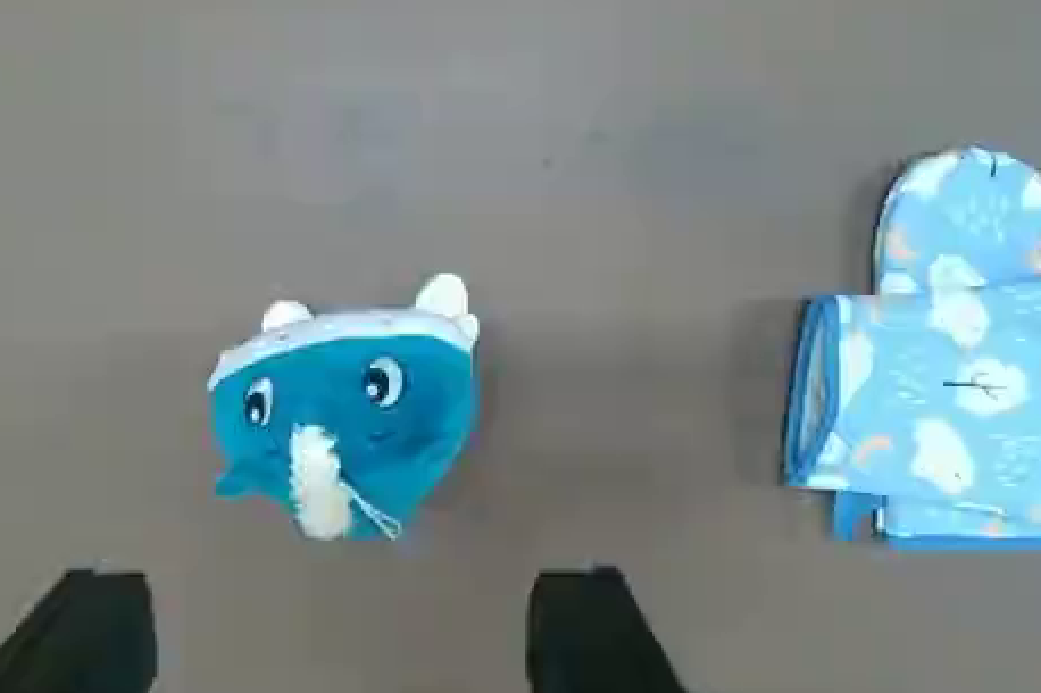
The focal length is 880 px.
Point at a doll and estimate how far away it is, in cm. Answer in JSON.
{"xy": [344, 405], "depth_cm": 40.8}
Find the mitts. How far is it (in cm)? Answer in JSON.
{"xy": [967, 362], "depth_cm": 55.3}
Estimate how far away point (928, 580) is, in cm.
59.9
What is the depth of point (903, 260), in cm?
55.4
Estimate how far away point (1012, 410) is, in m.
0.553
